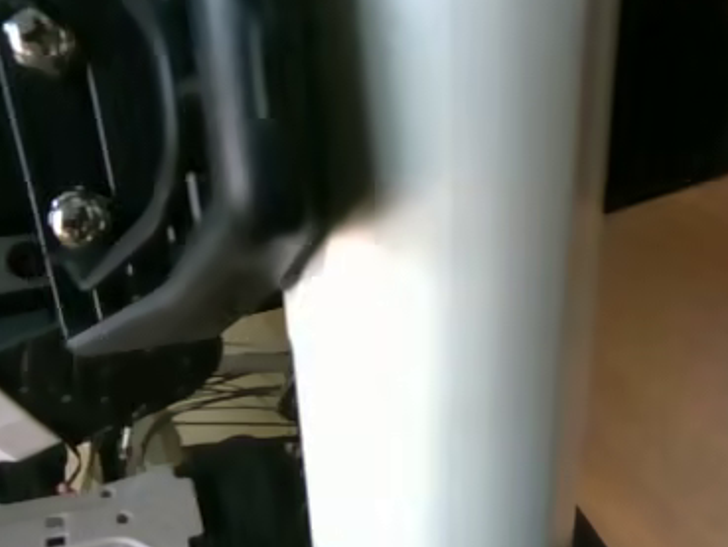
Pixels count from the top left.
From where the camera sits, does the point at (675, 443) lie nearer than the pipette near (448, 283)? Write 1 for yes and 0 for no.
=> 0
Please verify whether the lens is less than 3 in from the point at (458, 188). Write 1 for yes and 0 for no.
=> 1
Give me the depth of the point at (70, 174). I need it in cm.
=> ~8.6 cm
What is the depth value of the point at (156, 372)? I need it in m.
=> ~0.223 m
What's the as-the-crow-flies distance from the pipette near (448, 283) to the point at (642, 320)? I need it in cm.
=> ~30.5 cm
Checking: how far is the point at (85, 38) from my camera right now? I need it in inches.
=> ~3.2 in
